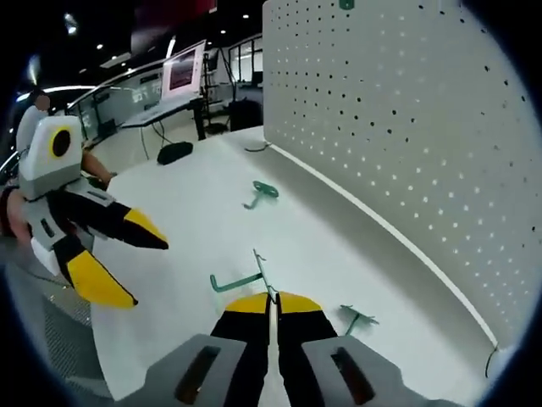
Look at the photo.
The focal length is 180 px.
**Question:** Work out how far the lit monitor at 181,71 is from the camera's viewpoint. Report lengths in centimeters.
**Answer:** roughly 50.0 centimeters

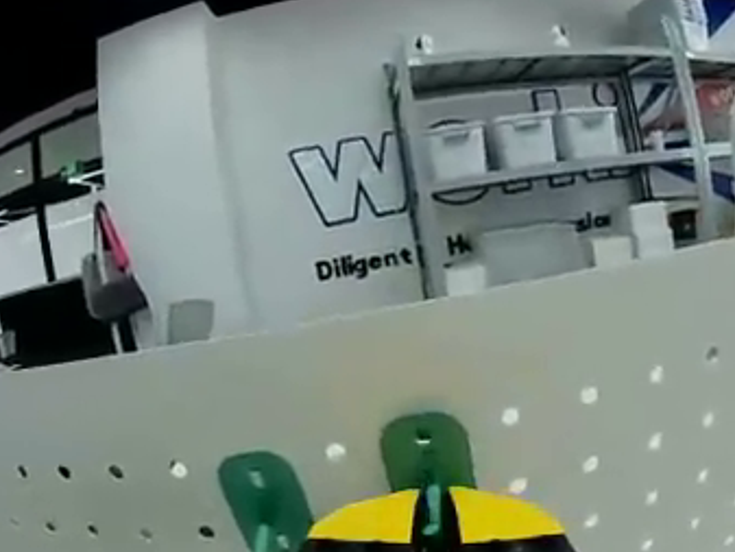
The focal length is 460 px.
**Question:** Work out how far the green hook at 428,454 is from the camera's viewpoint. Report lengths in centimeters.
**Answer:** roughly 12.1 centimeters

